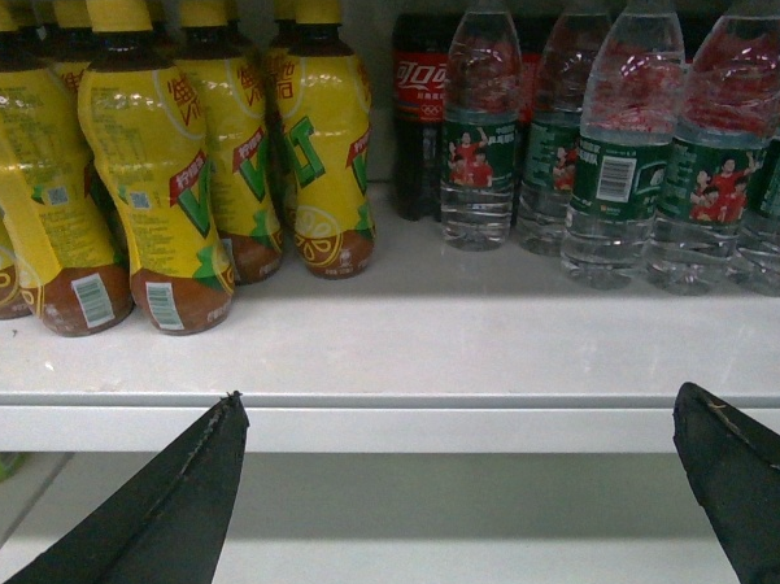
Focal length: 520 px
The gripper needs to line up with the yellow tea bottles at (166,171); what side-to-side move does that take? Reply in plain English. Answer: 5.8 in left, more or less.
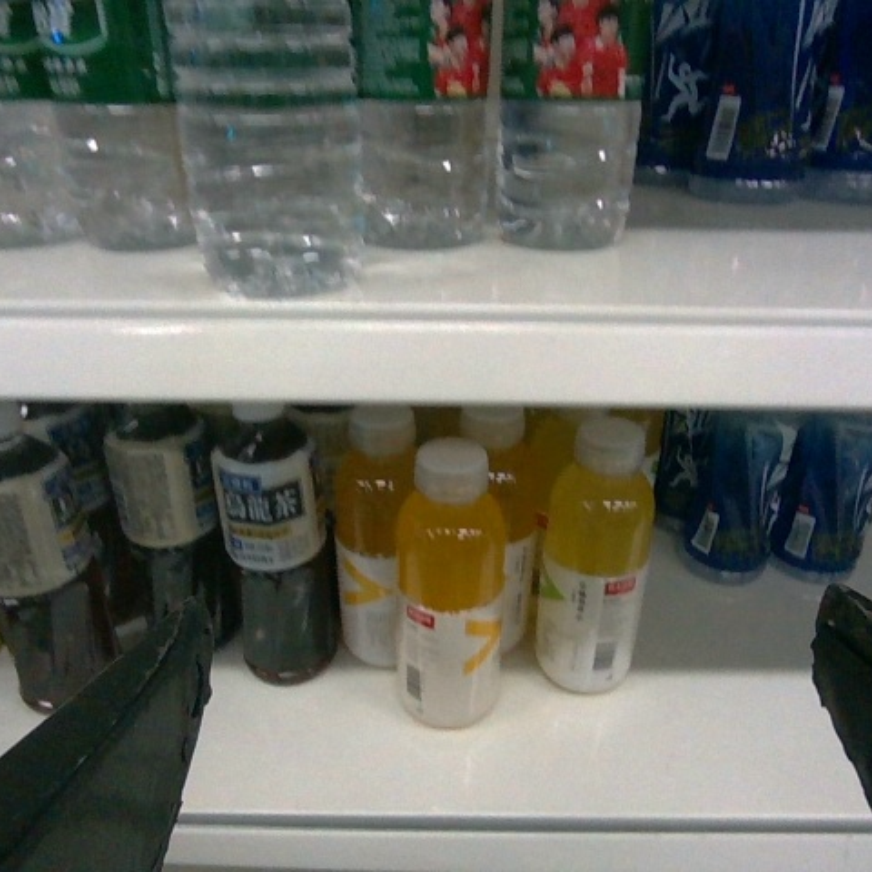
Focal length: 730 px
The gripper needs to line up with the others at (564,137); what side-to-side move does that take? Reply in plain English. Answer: 1.5 in right, more or less.
